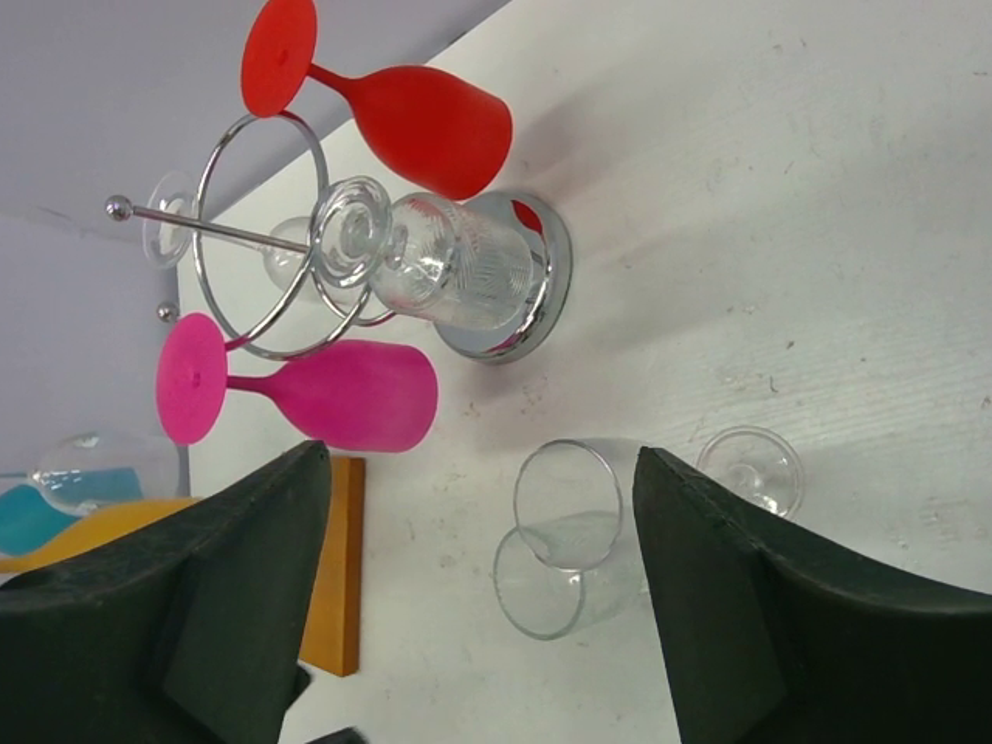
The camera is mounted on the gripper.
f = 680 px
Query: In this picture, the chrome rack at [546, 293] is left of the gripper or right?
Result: right
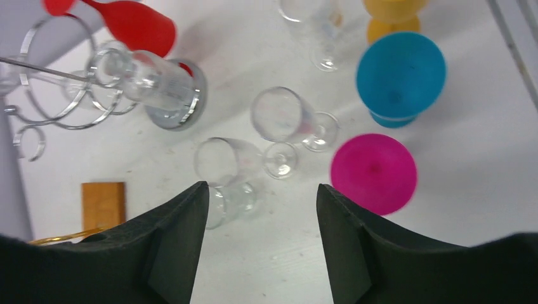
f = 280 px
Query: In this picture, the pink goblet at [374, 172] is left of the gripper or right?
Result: right
